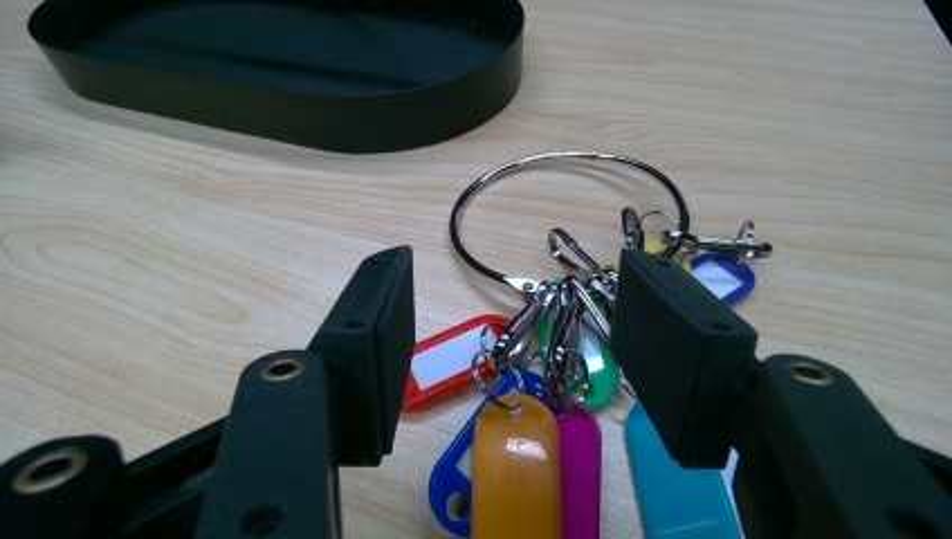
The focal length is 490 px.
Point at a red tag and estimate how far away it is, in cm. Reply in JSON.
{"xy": [441, 364], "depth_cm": 15.0}
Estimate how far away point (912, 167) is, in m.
0.21
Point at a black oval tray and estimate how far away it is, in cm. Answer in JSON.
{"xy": [355, 77], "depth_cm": 28.0}
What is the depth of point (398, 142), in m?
0.23
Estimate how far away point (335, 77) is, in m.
0.28
